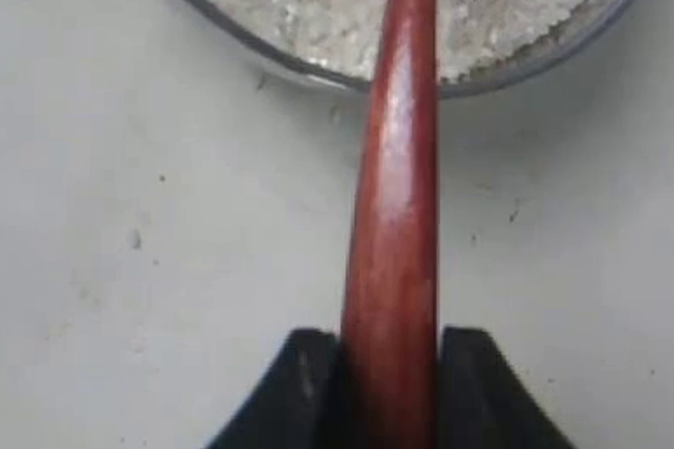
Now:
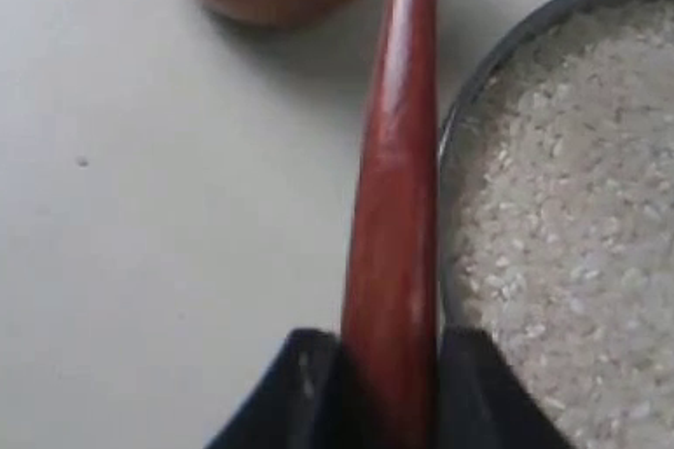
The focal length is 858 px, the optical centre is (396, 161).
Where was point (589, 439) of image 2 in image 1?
[289, 2]
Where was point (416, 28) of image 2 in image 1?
moved
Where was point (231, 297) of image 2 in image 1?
out of view
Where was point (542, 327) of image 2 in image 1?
out of view
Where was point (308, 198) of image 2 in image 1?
out of view
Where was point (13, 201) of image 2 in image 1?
out of view
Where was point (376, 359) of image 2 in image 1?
moved
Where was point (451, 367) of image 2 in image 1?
on the gripper
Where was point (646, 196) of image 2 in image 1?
out of view
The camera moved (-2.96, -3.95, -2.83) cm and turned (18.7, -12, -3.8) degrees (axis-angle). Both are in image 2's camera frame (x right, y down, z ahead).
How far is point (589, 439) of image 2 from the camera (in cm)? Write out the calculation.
In image 1: (289, 2)
Lens distortion: small
With the camera's turn undone = (289, 2) rotated by (-18.7, 12, 3.8) degrees = (472, 285)
Shift in y = 285 - 439 = -154 px
Pixels from centre = 285 - 161 = 124 px
Depth = (focal length * move down - pixels from centre * move ahead) / shift = (858 * (-3.95) - 124 * (-2.83)) / (-154) = (-3389.1 - (-350.92)) / (-154) = -3038.18 / (-154) = 19.7 cm
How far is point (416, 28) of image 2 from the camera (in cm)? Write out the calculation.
In image 1: it moved, so can't triangulate
Depth: about 11.9 cm
